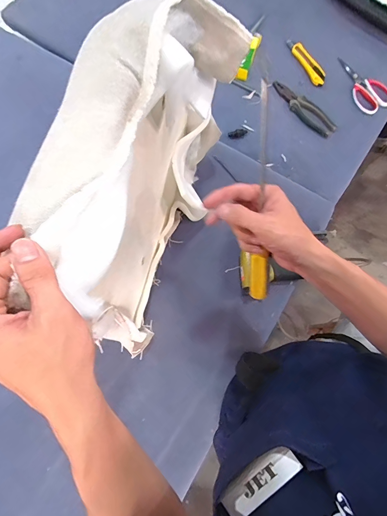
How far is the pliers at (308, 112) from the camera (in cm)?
80.0
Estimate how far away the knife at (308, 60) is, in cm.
84.1
